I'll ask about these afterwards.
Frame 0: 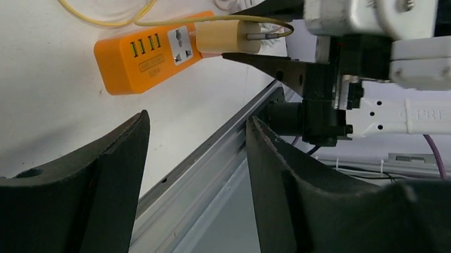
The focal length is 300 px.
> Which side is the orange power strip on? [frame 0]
left
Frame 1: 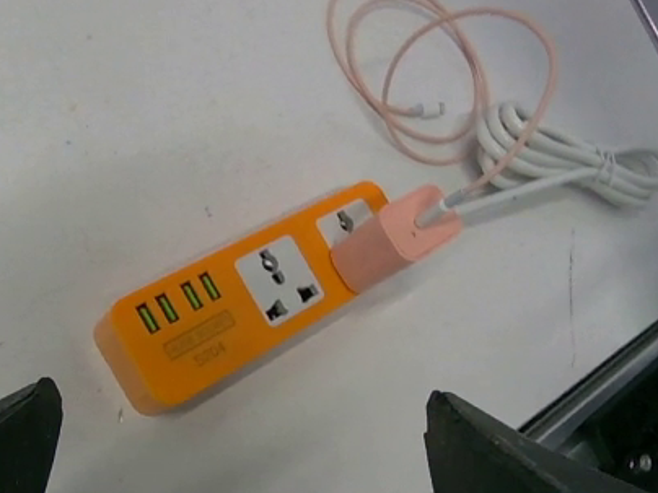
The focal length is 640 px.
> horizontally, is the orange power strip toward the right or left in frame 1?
left
